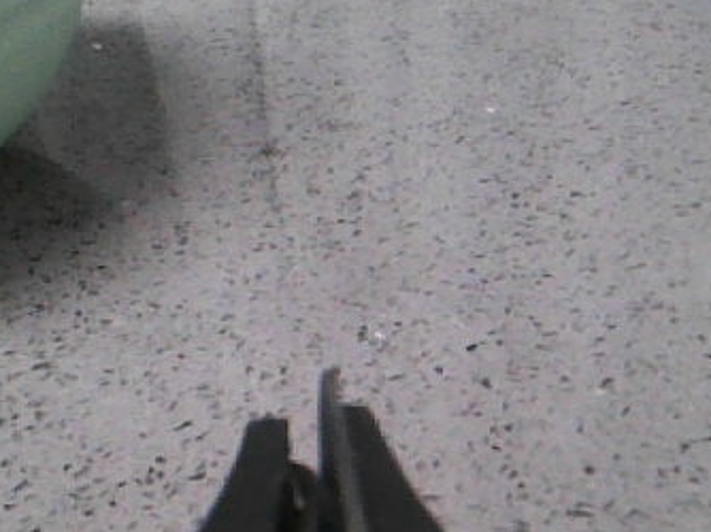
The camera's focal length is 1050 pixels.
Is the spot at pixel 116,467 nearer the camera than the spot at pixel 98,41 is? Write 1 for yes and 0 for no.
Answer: 1
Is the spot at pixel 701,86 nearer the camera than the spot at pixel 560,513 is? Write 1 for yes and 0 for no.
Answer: 0
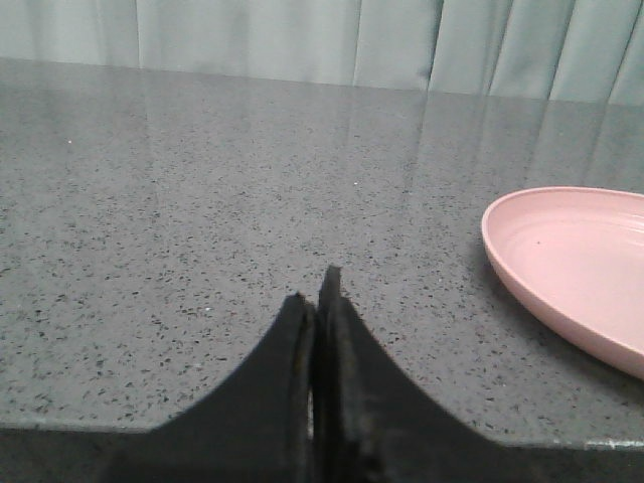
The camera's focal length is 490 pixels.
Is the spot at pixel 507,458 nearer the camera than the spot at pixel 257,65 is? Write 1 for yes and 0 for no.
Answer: 1
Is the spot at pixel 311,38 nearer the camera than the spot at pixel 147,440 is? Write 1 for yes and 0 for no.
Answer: 0
